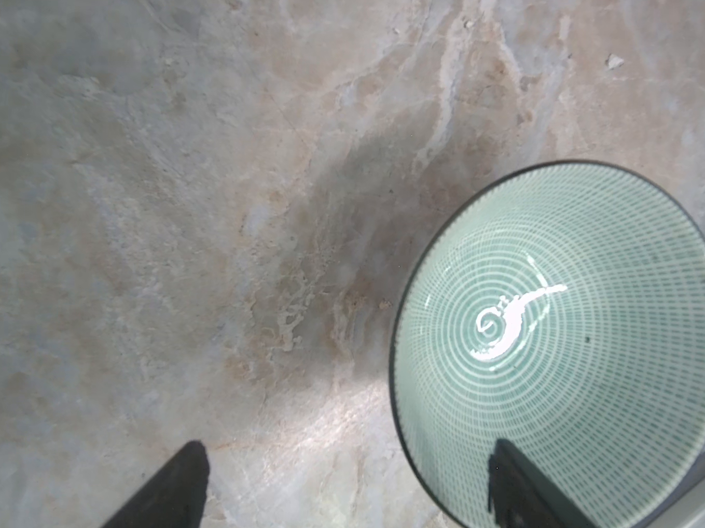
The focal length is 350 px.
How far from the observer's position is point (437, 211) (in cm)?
15.5

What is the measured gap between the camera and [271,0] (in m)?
0.138

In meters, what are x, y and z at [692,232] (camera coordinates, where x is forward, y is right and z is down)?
(0.110, 0.106, -0.009)

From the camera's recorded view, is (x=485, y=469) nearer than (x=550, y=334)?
Yes

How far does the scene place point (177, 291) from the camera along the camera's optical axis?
0.461 feet

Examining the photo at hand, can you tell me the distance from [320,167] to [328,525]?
149mm

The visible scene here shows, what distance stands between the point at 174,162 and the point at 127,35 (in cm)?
4.8

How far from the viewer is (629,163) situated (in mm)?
167

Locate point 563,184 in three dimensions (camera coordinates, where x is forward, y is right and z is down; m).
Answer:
(0.112, 0.068, -0.024)

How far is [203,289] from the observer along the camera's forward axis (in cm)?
14.2

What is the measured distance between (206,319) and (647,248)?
16.5 cm

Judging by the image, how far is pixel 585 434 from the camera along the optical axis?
0.437 ft

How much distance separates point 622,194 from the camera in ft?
0.365

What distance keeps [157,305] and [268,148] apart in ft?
0.245

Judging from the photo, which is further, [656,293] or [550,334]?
[550,334]

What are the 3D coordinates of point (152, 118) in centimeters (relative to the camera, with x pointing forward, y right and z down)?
(13.5, -7.9, -5.3)

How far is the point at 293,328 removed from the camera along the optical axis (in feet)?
0.491

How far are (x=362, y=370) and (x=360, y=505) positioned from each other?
5.9 centimetres

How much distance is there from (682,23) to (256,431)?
0.872 feet

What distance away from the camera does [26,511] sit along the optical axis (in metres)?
0.137
